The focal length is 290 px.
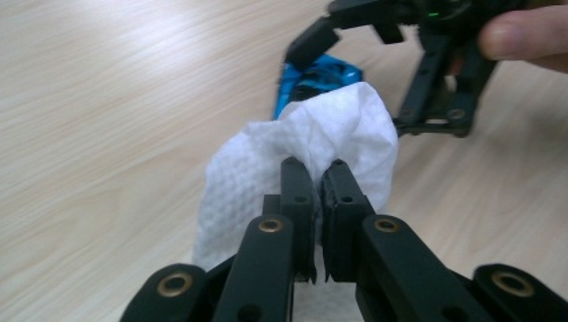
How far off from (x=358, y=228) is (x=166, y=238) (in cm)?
14.6

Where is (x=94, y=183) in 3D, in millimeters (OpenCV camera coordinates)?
(-126, 14, 191)

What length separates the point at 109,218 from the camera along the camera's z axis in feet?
0.591

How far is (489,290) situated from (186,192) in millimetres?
174

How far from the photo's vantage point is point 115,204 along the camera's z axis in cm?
18.5

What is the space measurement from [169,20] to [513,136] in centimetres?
32.9

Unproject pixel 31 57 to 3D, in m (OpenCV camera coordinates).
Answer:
(-0.214, -0.088, 0.245)

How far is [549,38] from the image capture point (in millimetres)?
121

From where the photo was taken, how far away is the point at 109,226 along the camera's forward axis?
0.178 m

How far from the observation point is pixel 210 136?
217 millimetres

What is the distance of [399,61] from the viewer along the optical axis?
0.920 feet

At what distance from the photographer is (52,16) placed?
27.3cm

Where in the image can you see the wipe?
[306, 136]

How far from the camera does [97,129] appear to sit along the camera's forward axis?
0.698 ft

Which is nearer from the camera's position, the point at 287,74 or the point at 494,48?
the point at 494,48

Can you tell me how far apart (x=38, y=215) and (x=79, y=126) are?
0.068m

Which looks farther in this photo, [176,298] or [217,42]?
[217,42]
